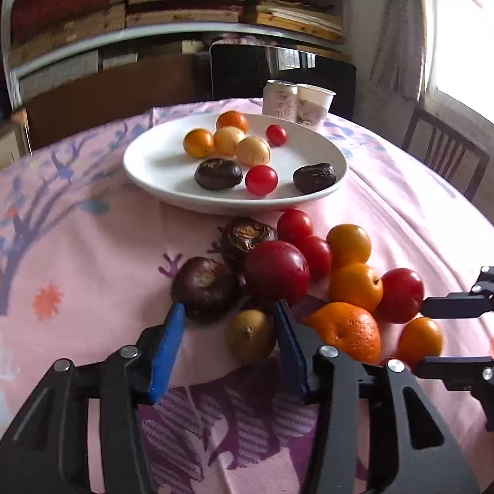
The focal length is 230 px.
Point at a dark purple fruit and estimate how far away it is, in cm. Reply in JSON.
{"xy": [205, 285], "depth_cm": 13.3}
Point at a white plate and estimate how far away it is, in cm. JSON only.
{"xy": [156, 162], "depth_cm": 25.8}
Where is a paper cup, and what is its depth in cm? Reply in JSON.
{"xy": [314, 100], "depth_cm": 33.2}
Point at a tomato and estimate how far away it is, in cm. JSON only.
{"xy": [293, 224], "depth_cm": 16.7}
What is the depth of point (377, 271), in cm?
16.6
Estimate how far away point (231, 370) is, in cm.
12.0
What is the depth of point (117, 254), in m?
0.172
